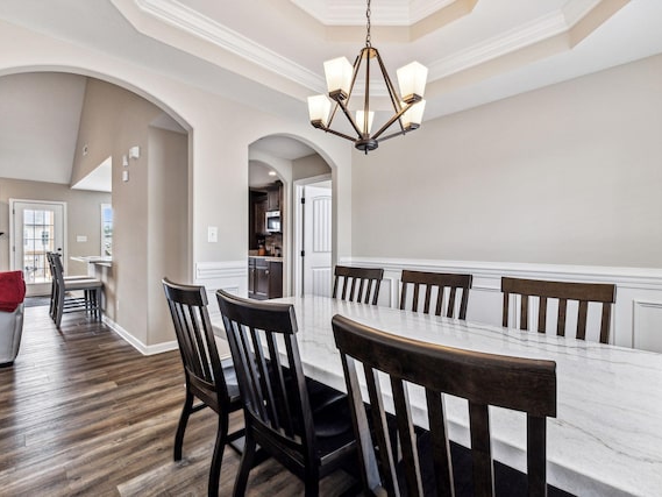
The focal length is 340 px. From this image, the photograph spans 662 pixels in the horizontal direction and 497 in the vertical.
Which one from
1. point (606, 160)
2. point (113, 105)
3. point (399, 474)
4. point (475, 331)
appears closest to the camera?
point (399, 474)

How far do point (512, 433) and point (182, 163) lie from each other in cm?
380

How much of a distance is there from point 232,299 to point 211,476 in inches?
37.0

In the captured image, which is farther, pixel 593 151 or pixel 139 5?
pixel 593 151

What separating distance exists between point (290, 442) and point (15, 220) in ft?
27.8

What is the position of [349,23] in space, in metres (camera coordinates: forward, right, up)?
(2.25, 0.12, 1.49)

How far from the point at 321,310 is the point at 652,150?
2334 millimetres

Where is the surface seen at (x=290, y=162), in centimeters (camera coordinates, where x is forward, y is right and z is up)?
(511, -61, 130)

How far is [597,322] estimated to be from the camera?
2291mm

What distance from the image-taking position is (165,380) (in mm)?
2761

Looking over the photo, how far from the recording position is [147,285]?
342 cm

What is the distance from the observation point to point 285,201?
518 centimetres

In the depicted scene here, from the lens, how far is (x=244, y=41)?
2345 mm

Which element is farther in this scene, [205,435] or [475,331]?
[205,435]

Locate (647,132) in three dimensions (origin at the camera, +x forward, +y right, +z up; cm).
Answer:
(216, 204, 75)

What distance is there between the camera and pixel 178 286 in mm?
1411

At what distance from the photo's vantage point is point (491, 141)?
9.40 ft

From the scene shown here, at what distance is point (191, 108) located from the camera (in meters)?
2.65

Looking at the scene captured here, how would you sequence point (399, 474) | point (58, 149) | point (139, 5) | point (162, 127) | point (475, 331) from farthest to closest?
point (58, 149) > point (162, 127) > point (139, 5) > point (475, 331) > point (399, 474)

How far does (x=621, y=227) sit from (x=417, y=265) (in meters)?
1.53

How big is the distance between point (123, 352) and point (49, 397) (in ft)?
3.24

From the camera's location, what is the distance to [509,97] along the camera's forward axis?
274cm

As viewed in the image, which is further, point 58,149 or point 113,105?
point 58,149
